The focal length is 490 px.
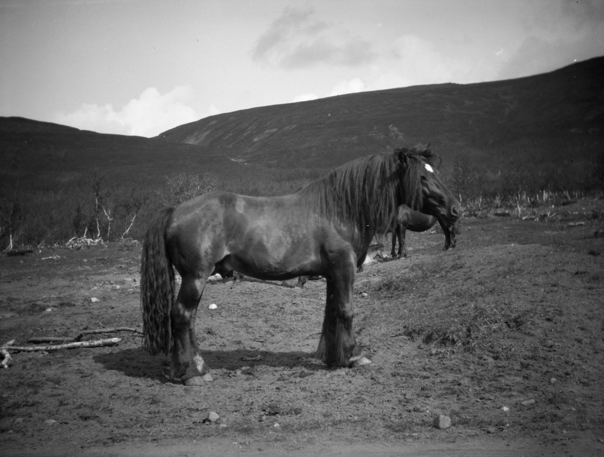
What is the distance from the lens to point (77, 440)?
488 cm

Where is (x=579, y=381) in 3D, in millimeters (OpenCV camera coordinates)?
(3268, 1810, 5785)

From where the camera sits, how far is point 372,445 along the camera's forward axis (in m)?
4.60

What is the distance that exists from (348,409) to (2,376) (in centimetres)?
482

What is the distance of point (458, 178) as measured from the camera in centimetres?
4788

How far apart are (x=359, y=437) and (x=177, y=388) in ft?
8.74

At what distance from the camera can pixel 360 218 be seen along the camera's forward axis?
700cm

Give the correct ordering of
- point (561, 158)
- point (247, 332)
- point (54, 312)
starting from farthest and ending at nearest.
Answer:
point (561, 158), point (54, 312), point (247, 332)

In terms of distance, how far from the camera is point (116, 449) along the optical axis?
15.3ft

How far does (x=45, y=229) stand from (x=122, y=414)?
39011mm

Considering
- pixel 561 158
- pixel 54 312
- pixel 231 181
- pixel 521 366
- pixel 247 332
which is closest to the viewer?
pixel 521 366

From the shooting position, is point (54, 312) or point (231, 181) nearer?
point (54, 312)

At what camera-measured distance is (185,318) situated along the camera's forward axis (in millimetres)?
6461

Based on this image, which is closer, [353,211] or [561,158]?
[353,211]

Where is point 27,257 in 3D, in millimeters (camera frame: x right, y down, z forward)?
(-14535, 1522, 26016)

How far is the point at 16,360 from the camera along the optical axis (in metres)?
7.45

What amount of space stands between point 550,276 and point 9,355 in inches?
354

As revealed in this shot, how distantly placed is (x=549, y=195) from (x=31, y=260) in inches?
1650

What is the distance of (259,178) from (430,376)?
7064 cm

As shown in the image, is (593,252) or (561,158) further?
(561,158)

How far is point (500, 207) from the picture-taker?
4128cm

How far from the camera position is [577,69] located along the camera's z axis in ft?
241

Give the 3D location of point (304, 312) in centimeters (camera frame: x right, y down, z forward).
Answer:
(5, 183, 1067)
